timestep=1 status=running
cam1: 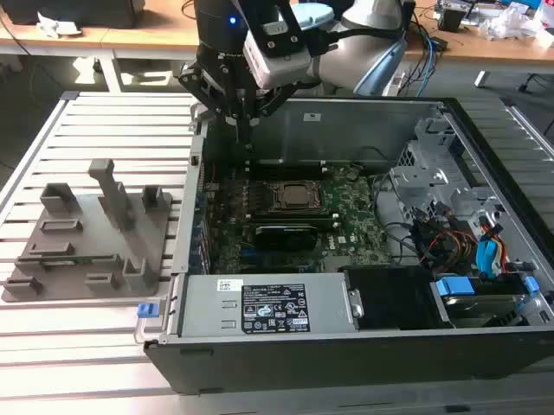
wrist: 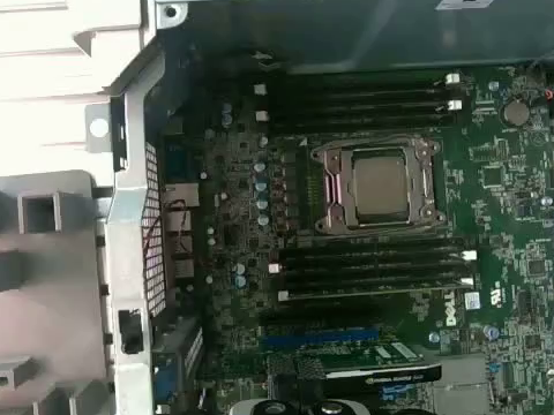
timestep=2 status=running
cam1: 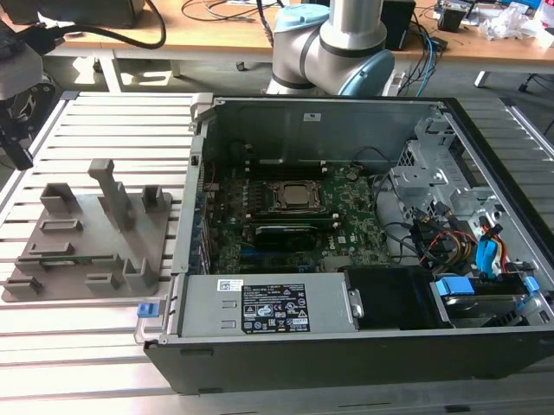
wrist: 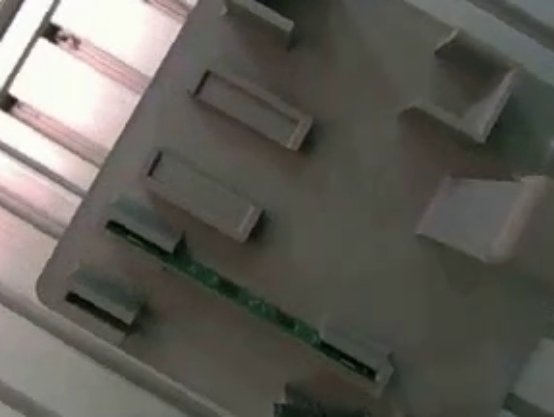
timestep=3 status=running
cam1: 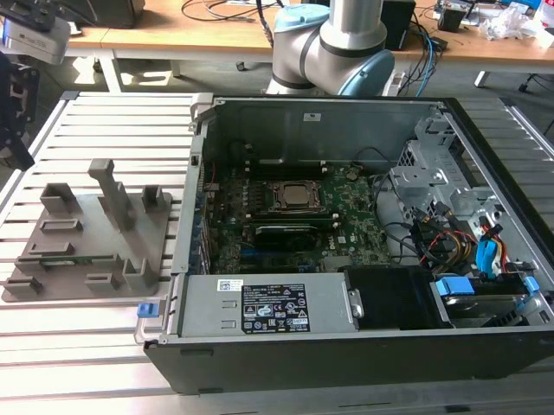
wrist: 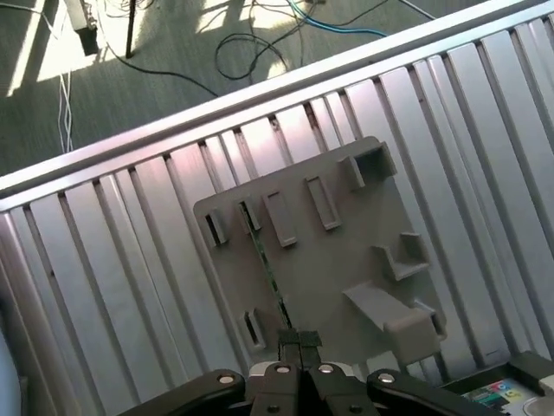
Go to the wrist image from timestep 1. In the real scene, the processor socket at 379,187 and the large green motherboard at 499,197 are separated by 9.9 cm, point to point.
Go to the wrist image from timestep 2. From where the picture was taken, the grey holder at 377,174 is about 35.6 cm away.
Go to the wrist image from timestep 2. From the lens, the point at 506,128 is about 35.5 cm away.
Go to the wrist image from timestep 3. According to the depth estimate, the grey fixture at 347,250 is 35.6 cm from the camera.
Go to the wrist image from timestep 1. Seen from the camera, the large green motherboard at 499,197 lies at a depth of 36.6 cm.
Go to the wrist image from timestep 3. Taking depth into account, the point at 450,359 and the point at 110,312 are 36.5 cm apart.
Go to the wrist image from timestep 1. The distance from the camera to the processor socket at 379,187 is 35.5 cm.
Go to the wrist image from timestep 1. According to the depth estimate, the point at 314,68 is 35.7 cm from the camera.
